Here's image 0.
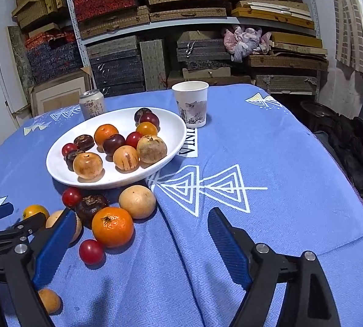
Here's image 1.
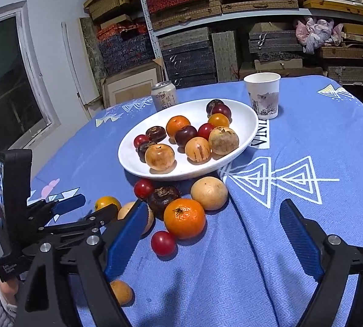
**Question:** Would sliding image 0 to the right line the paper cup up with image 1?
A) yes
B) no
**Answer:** A)

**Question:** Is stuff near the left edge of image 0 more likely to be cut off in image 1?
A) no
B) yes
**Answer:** A)

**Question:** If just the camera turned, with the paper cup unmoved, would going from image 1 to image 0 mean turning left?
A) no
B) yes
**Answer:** A)

